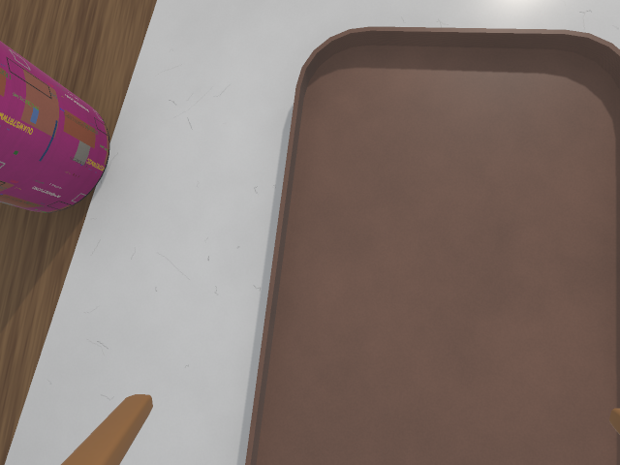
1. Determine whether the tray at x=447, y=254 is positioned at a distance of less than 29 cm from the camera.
Yes
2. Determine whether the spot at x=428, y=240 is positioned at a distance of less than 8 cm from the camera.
No
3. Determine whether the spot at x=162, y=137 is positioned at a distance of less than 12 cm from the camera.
No
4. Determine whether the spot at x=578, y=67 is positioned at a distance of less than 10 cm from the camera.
No
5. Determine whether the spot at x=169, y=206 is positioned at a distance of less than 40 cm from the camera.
Yes
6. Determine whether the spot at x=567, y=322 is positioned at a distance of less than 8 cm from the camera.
No
